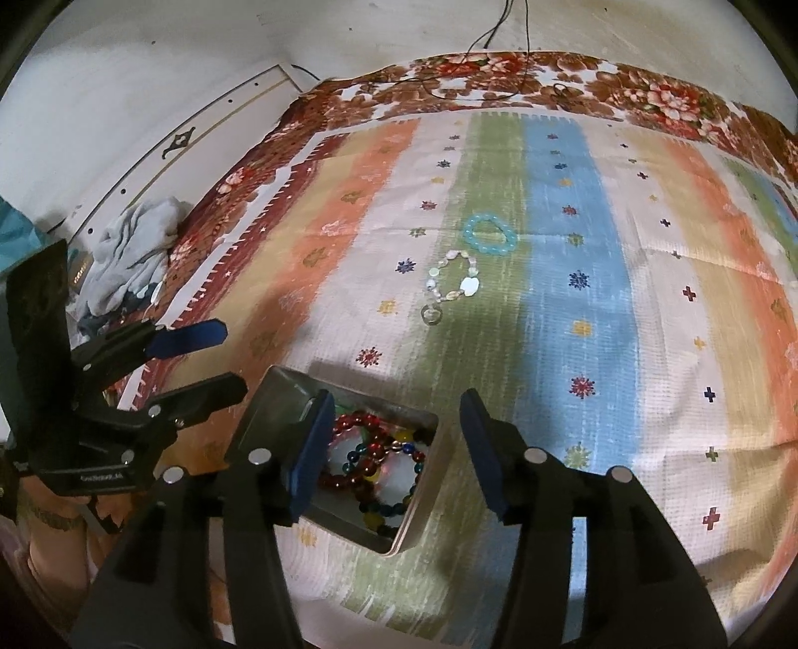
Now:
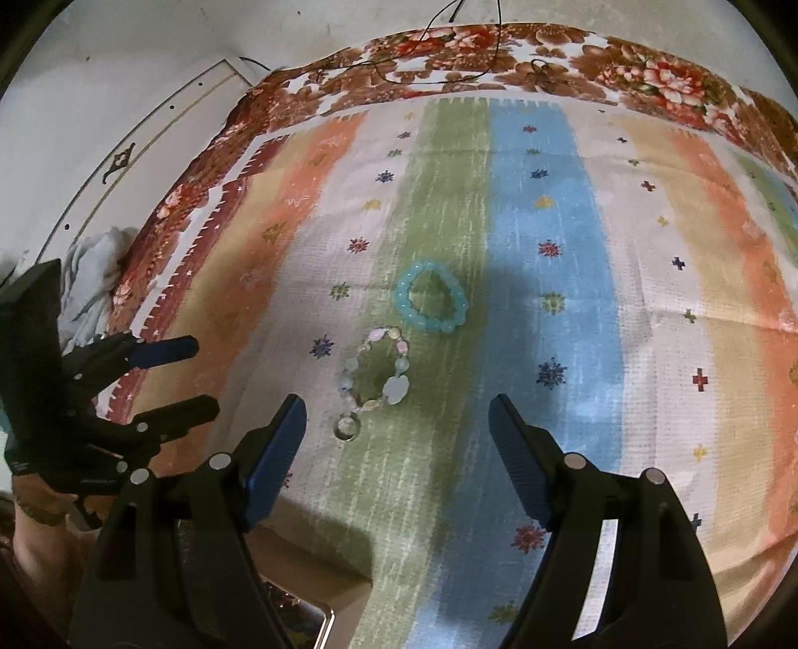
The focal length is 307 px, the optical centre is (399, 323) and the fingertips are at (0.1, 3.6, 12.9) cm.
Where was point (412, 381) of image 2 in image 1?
[481, 282]
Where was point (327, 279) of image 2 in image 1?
[406, 225]
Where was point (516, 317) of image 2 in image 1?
[550, 247]
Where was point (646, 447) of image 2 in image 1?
[655, 330]
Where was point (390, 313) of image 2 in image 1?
[459, 244]
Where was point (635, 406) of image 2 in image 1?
[642, 304]
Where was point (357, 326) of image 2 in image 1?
[434, 253]
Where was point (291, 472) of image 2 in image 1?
[380, 352]
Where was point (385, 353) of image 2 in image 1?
[459, 265]
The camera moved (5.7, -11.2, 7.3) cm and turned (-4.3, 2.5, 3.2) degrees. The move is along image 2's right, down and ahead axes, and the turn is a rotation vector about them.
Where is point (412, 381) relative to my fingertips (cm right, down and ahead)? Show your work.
Same point in image 1: (481, 282)
Lens distortion: small
Without the rotation = (481, 282) rotated by (4.3, -2.5, -3.2) degrees = (465, 255)
Shift in y = 255 - 381 = -126 px
Pixels from centre = 255 - 323 = -68 px
Depth = (focal length * move down - pixels from centre * move ahead) / shift = (307 * (-11.2) - (-68) * 7.3) / (-126) = (-3438.4 - (-496.4)) / (-126) = -2942 / (-126) = 23.3 cm
Right of the camera = (x - centre x) * depth / focal length = (412 - 399) * 23.3 / 307 = 1.0 cm
Down from the camera = (y - centre y) * depth / focal length = (381 - 323) * 23.3 / 307 = 4.4 cm
From the fingertips = (right, down, depth) - fingertips = (1.0, 4.4, 23.3) - (0.1, 3.6, 12.9) = (0.9, 0.8, 10.4) cm
Between the fingers? no
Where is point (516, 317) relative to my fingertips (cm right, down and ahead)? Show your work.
Same point in image 1: (550, 247)
Lens distortion: too large to triangulate
Depth by eye ~ 23.0 cm
Right of the camera ~ 9.3 cm
Down from the camera ~ -0.5 cm
From the fingertips = (right, down, depth) - fingertips = (9.3, -0.5, 23.0) - (0.1, 3.6, 12.9) = (9.2, -4.1, 10.1) cm
Between the fingers? no
